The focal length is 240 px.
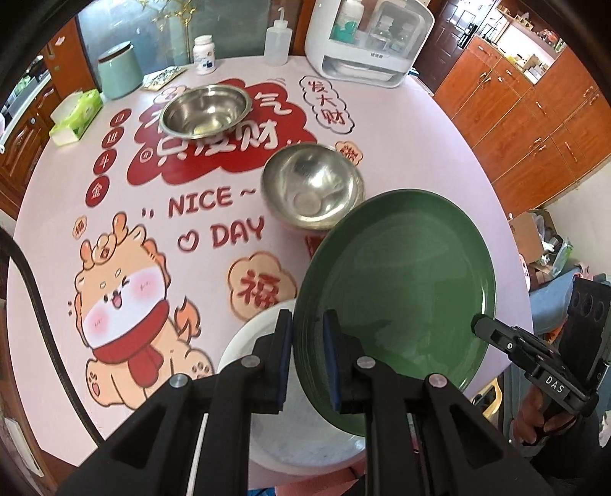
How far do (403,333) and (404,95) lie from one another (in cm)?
64.5

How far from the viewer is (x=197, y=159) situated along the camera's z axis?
1.038 ft

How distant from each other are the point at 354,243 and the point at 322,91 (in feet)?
1.515

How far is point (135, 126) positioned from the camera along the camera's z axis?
31.9cm

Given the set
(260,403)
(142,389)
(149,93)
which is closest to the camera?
(260,403)

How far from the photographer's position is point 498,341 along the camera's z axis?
0.444 feet

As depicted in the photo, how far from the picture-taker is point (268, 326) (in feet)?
0.814

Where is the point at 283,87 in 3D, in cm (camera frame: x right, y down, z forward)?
(-4.4, -37.3, 40.9)

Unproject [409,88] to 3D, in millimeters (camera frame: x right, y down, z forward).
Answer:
(319, -519, 520)

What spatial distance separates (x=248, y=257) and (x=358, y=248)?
0.581ft

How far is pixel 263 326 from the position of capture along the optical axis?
9.65 inches

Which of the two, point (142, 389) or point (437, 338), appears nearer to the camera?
point (437, 338)

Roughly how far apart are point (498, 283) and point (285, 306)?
0.429m

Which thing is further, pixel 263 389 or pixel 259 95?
pixel 259 95

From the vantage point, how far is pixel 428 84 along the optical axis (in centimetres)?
197.1

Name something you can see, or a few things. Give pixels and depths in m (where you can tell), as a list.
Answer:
- mint canister [118, 70]
- green plate [397, 301]: 0.149 m
- round pink table [420, 133]: 0.441 m
- tissue box [75, 116]
- white appliance [366, 41]
- white plate [290, 431]: 0.228 m

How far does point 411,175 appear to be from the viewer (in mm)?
385

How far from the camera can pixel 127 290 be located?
241 millimetres
